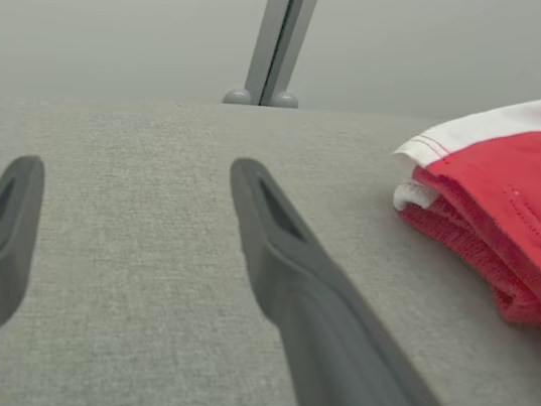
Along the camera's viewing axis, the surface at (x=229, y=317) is 213 mm out.
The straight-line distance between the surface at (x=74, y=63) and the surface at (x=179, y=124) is 343 mm.
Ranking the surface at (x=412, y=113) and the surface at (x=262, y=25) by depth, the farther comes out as the surface at (x=412, y=113).
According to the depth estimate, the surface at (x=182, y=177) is 282 mm from the camera.
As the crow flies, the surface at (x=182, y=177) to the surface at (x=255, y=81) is 451 mm.
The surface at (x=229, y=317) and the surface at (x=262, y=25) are 519 mm apart.
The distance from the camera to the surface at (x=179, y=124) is 342 mm.
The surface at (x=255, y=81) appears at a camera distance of 703 mm.
